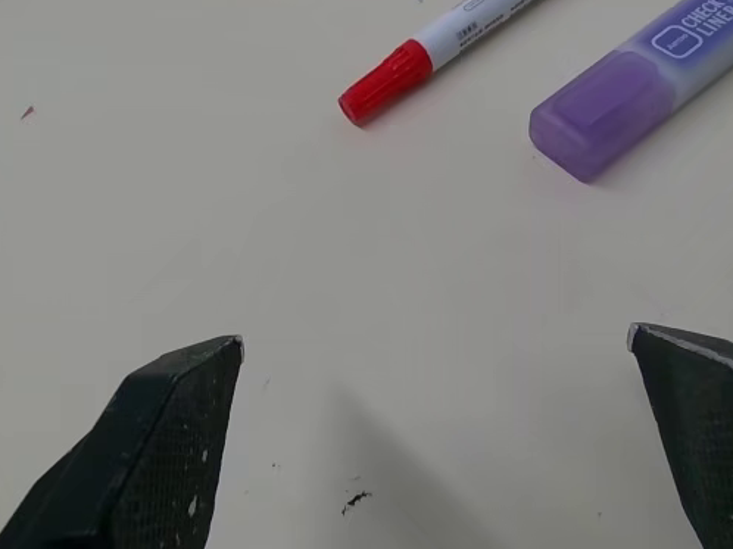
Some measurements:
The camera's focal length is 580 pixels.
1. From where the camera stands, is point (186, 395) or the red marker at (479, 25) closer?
Going with point (186, 395).
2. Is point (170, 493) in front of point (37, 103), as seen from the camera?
Yes.
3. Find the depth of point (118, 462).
Around 2.4 inches.
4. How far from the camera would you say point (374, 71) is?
It's about 7.2 inches away.
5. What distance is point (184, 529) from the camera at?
The depth is 2.9 inches.
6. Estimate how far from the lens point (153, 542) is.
Looks like 2.6 inches.
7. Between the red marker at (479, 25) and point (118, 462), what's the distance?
It comes to 6.6 inches.
